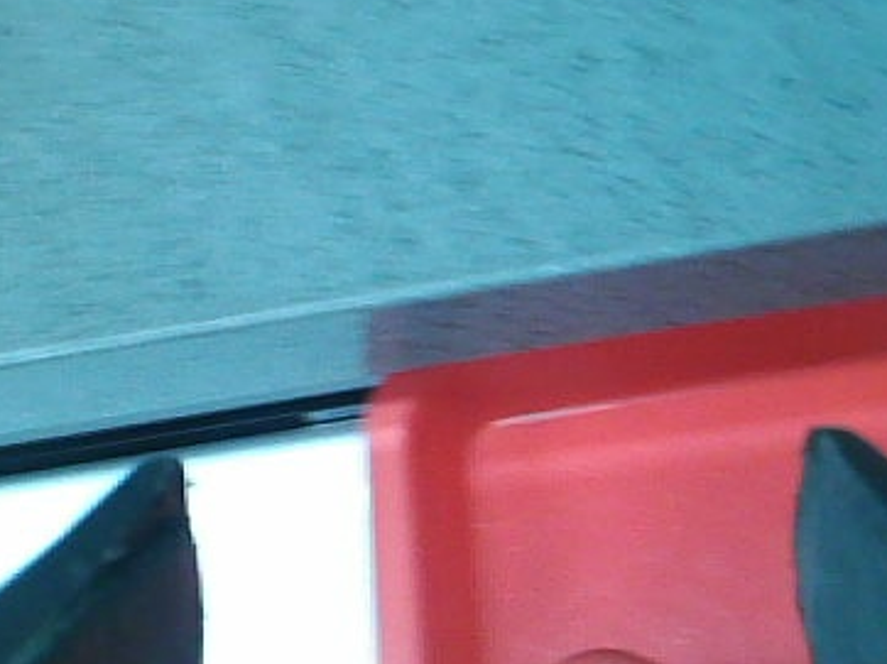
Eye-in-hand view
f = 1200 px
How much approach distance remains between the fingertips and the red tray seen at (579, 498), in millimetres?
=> 203 millimetres along the approach axis.
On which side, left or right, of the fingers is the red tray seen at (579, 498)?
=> Right!
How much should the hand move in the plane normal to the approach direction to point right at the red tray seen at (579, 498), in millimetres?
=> Go 24 millimetres to the right and 133 millimetres down.
